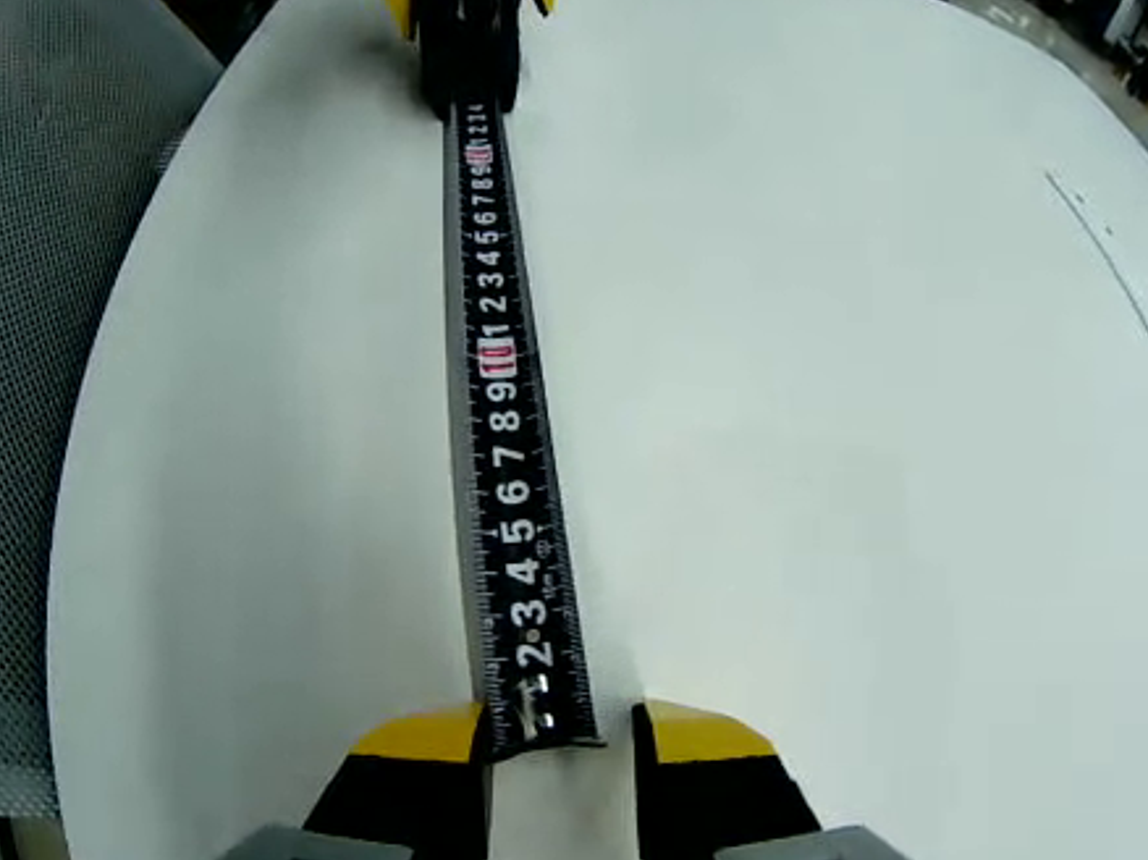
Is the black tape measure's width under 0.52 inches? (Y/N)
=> N
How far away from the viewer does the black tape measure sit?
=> 5.0 inches
